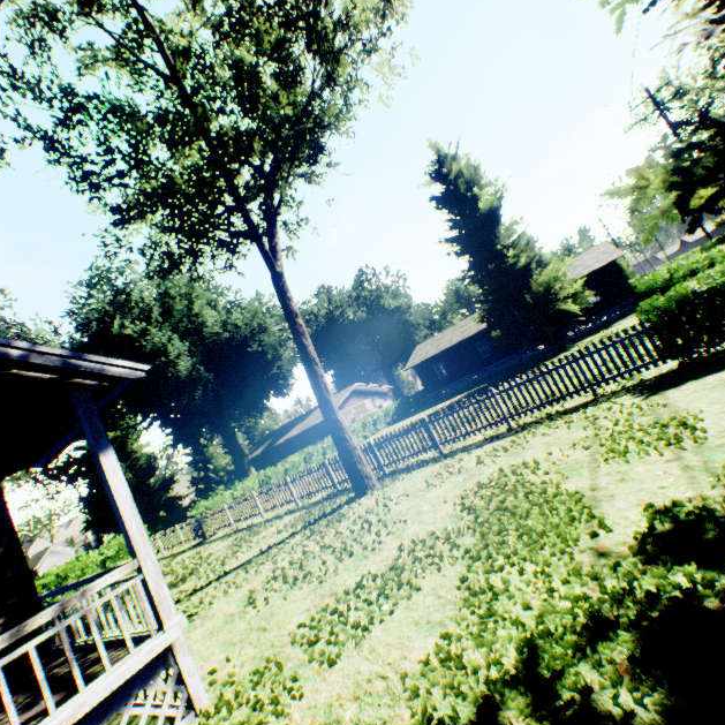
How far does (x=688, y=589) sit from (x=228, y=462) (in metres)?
60.7

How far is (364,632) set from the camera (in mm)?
4642

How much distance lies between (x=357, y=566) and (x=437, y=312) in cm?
5446

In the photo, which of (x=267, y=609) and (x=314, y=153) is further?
(x=314, y=153)

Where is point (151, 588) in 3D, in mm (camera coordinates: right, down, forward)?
(-2741, 2936, 4811)

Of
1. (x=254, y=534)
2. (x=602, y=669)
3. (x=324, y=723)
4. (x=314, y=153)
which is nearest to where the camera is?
(x=602, y=669)

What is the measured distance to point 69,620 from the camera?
4157 millimetres

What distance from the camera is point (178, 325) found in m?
35.3

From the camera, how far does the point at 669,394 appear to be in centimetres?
762

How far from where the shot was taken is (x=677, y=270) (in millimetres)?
16505

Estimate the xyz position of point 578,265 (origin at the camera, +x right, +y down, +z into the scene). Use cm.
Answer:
(1934, -869, 3299)

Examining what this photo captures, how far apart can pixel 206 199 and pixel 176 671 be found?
11.5 m

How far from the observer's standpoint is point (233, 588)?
9157 millimetres

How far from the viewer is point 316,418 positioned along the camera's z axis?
132ft

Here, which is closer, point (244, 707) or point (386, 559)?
point (244, 707)

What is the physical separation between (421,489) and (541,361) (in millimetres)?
21012

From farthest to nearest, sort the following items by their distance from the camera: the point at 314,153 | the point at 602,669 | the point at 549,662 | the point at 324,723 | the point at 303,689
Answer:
the point at 314,153
the point at 303,689
the point at 324,723
the point at 549,662
the point at 602,669

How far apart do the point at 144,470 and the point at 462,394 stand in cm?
4670

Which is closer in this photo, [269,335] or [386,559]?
[386,559]

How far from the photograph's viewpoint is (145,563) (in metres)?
4.88

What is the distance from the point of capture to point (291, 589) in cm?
724

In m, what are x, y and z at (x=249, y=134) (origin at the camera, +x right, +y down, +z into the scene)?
(-4.54, -9.17, 14.84)

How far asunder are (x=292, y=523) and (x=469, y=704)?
11.1 metres
